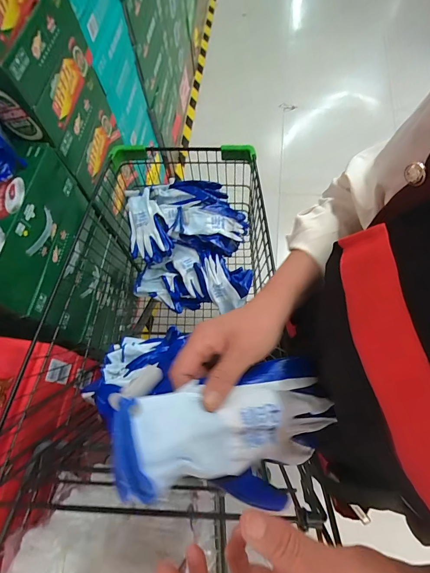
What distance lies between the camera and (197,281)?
0.895 m

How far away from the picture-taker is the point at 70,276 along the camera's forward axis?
763 millimetres

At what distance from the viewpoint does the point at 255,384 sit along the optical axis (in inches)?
11.63

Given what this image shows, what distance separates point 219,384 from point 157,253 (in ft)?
2.061

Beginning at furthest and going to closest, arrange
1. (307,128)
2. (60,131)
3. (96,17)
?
(307,128)
(96,17)
(60,131)

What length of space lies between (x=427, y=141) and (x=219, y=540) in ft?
1.711

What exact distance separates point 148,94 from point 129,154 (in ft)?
1.772

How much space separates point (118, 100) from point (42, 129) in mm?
412

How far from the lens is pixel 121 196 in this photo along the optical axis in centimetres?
88.9

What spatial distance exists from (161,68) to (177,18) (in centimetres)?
46.6

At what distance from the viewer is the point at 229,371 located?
0.904ft

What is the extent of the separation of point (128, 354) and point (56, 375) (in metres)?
0.160

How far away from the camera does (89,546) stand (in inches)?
16.63

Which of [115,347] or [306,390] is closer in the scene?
[306,390]

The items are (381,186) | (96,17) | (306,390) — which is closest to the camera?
(381,186)

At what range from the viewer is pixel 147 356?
2.348ft

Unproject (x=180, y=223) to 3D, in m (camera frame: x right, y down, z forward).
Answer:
(-0.091, -0.167, 0.850)

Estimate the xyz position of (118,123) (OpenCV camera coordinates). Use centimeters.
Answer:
(-29.4, -50.0, 99.0)

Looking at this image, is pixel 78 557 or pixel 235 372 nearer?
pixel 235 372

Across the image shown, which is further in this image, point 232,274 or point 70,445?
point 232,274

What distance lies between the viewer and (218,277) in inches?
34.81

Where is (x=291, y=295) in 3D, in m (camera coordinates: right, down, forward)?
(0.075, 0.009, 0.317)

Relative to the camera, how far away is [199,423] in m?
0.251
